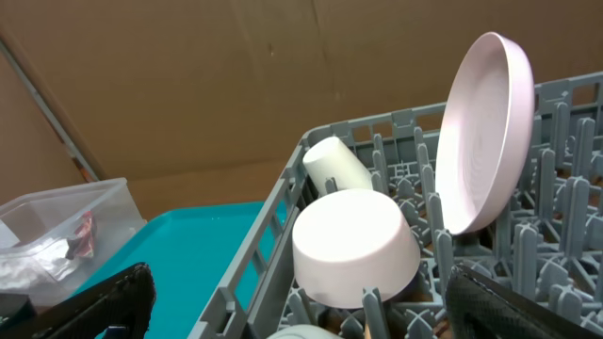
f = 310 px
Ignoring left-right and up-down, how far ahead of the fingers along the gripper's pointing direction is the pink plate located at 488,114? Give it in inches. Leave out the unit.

8.5

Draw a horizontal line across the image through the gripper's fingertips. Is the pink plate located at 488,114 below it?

no

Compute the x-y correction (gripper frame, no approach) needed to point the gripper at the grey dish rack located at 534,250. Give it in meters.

0.160 to the right / 0.066 down

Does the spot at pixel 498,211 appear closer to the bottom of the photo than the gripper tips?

no

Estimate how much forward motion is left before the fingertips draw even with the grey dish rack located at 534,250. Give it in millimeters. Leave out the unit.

94

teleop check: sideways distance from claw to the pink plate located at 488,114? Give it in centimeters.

18.1 to the right

